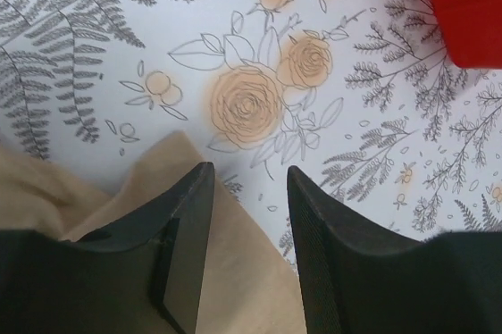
The Euclidean distance from the gripper fingertips to the tan cloth seen at (x=251, y=300) is 79mm.
